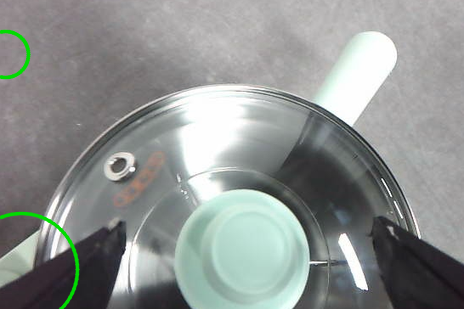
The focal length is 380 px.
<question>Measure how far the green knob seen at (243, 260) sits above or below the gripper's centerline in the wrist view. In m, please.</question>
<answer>0.007 m down</answer>
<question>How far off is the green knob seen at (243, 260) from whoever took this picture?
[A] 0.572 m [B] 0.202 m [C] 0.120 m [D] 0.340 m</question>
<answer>C</answer>
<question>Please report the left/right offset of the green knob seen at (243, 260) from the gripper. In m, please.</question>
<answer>0.003 m left</answer>
